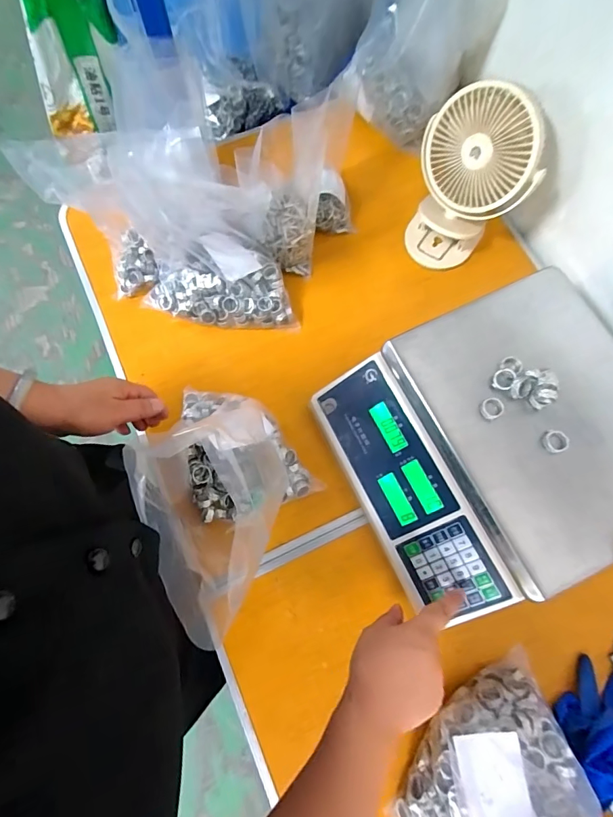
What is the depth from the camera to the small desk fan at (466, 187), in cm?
53.1
